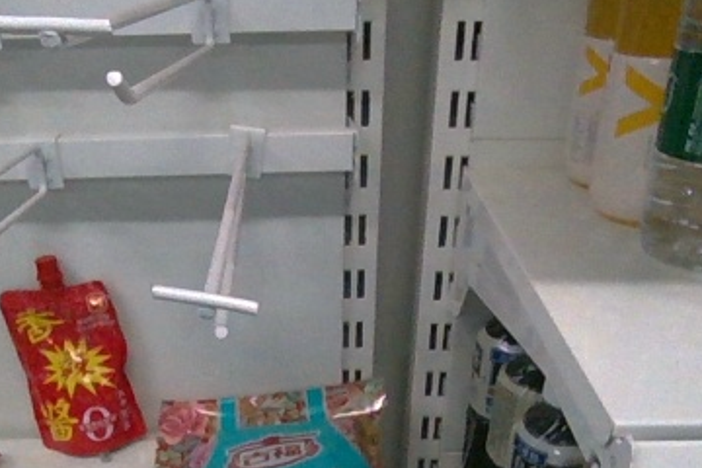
(1) real length of the red sachet at pixel (x=63, y=326) (mm)?
Solution: 178 millimeters
(2) the red sachet at pixel (x=63, y=326), width
Use mm.
Solution: 87 millimeters
(3) Checking: how far is the red sachet at pixel (x=63, y=326) from my camera right now (mm)?
Solution: 649 millimeters
